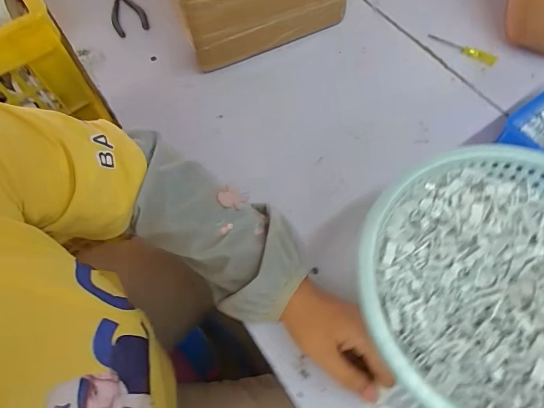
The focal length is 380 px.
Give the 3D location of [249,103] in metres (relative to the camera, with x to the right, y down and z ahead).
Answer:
(-0.031, -0.138, 0.524)

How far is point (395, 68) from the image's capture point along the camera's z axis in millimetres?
529

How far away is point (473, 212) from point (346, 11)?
382 mm

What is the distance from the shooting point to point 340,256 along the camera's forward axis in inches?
16.44

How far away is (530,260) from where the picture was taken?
1.158 feet

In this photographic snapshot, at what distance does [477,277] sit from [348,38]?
37.1cm

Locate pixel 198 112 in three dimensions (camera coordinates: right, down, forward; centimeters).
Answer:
(-10.0, -12.5, 52.1)

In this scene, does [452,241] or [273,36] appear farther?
[273,36]

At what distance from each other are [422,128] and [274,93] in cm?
19.8

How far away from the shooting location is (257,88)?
53.0 cm

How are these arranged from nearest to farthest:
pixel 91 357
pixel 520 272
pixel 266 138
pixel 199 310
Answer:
pixel 91 357 < pixel 520 272 < pixel 266 138 < pixel 199 310

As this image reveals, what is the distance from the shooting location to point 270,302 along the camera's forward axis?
0.352 m

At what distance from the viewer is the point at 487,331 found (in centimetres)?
34.9

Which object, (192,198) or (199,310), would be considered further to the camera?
(199,310)

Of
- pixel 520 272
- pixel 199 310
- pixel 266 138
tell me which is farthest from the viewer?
pixel 199 310

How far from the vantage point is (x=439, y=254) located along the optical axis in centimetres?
37.1

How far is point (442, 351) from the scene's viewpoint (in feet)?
1.115

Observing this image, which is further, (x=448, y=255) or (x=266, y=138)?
(x=266, y=138)

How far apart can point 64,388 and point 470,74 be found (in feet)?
1.889

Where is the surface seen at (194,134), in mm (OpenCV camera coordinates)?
(-104, -94, 513)

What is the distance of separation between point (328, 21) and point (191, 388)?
55.8 centimetres

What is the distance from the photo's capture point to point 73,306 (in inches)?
10.42

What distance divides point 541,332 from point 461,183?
14.7 cm
